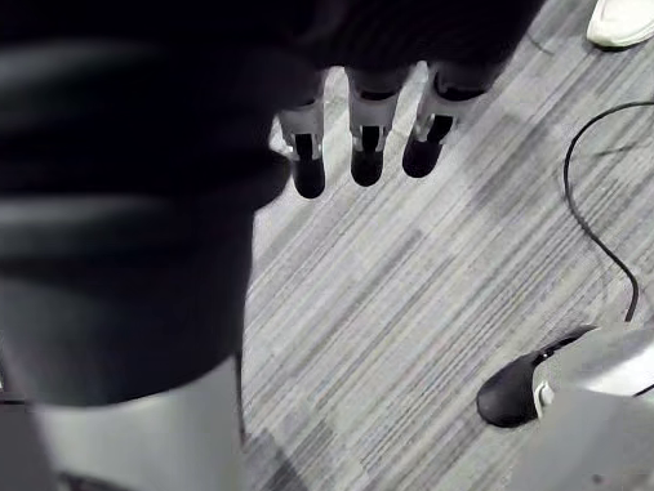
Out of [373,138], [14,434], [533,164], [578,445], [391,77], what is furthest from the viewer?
[533,164]

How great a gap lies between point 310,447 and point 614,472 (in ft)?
1.86

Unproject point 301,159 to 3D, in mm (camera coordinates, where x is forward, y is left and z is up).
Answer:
(154, 10, 33)

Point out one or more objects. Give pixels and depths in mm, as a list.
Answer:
- white shoe (640, 4): 618 mm

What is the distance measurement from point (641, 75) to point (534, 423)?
550 millimetres

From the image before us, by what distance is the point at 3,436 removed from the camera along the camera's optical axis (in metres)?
0.35

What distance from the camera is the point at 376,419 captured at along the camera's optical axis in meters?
0.62

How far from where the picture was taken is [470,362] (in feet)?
1.93

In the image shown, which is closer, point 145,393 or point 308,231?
point 145,393

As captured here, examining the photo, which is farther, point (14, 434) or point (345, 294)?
point (345, 294)

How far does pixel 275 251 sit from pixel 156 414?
761 mm

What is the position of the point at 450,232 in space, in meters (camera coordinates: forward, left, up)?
(0.666, -0.209, 0.021)

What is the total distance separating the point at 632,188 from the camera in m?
0.57

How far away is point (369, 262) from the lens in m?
0.71

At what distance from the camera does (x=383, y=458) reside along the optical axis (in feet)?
1.96

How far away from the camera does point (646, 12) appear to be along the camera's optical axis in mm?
615

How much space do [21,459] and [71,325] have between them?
1.395ft

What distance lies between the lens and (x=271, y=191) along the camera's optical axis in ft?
0.22
